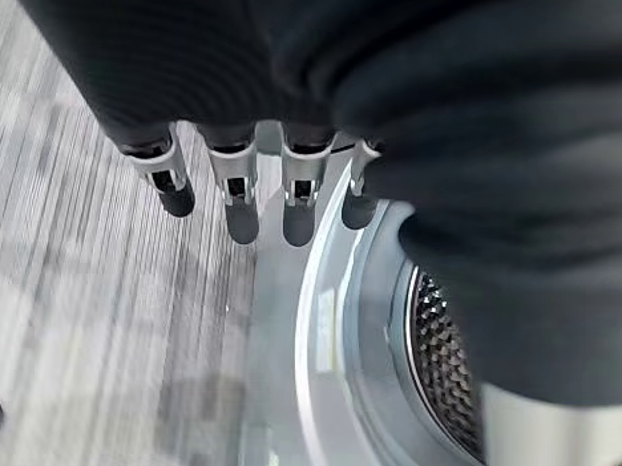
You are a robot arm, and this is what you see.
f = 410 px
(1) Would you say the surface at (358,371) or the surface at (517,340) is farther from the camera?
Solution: the surface at (358,371)
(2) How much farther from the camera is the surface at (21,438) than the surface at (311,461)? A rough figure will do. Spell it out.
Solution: nine centimetres
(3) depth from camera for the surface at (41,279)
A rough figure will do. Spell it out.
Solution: fifty-three centimetres
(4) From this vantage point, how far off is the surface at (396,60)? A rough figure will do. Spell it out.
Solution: six centimetres
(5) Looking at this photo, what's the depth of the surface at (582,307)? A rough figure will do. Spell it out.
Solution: six centimetres
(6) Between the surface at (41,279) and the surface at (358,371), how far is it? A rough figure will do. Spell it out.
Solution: forty-four centimetres
